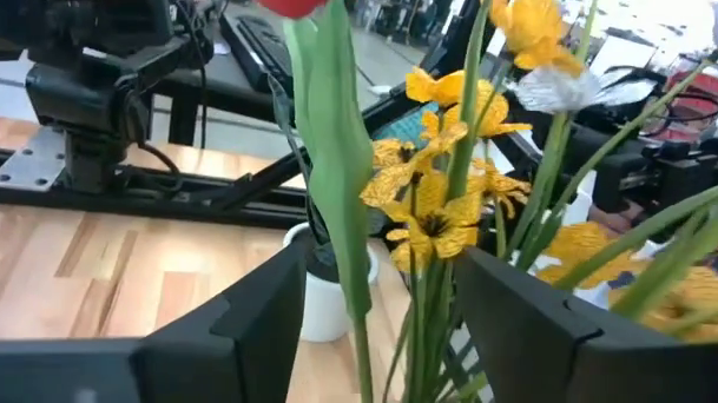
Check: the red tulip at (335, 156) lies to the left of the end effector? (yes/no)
Yes
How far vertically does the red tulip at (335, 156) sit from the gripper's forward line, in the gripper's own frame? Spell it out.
Up: twenty-six millimetres
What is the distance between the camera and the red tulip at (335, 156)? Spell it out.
One hundred twenty millimetres
